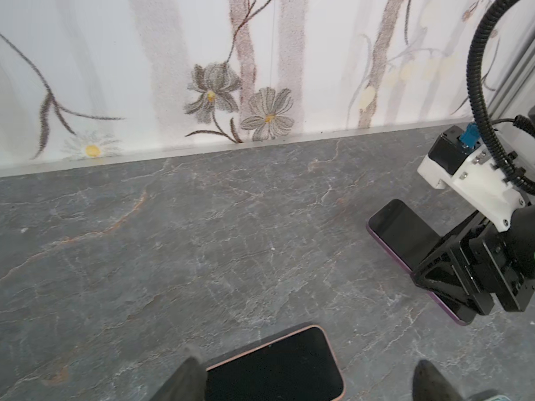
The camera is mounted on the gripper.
Q1. Quick check: is the phone case at (267, 344) within 10cm of the fingertips on the gripper, as the crow flies?
A1. No.

Q2. Hey, how would you shift the phone case at (267, 344) so it ends up where the dark phone at (273, 385) is? Use the camera's left/right, up/down and forward/back. Use centimetres. No need to be exact.
A2. right by 1, down by 3, back by 2

